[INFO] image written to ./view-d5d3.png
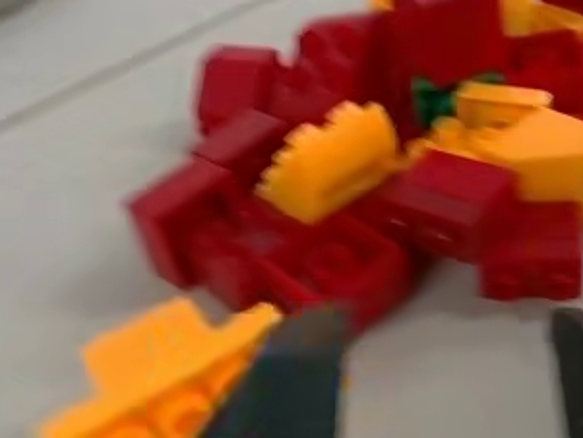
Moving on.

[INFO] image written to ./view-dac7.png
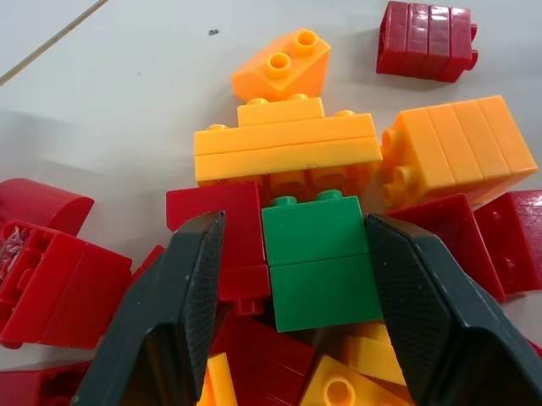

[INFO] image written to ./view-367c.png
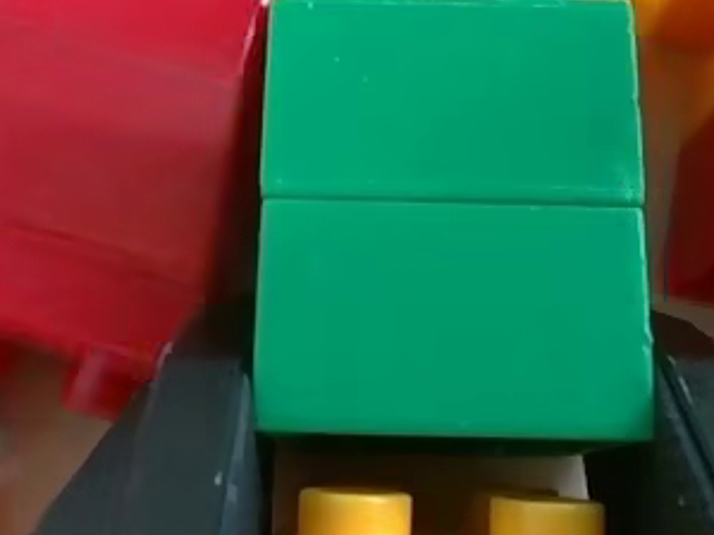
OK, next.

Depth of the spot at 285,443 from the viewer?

around 8.1 centimeters

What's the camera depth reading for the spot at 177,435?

around 6.8 centimeters

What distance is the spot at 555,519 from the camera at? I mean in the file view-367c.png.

around 7.1 centimeters

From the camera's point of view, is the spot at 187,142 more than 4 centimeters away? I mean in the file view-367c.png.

yes

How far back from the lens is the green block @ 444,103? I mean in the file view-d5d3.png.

around 25.9 centimeters

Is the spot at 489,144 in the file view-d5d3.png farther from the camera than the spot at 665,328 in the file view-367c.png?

yes

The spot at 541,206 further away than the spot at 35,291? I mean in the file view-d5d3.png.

no

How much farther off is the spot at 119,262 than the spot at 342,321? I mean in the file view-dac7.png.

around 2.3 centimeters

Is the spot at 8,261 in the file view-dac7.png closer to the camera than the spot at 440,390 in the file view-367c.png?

no

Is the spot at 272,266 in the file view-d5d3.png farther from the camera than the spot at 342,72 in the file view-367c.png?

yes

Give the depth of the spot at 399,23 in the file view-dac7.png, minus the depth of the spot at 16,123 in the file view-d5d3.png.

-22.5 centimeters

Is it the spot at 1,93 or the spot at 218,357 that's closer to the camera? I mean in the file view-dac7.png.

the spot at 218,357

